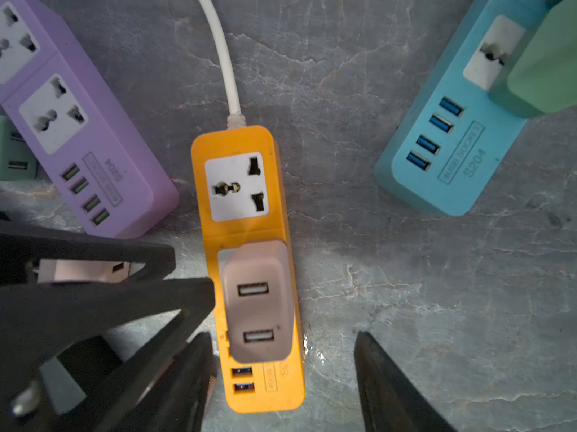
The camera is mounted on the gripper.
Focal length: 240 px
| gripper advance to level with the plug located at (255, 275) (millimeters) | 13 |
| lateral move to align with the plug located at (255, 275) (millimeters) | left: 9 |
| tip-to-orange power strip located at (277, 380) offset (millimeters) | left: 2, then down: 63, then forward: 24 |
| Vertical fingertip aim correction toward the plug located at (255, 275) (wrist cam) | up |
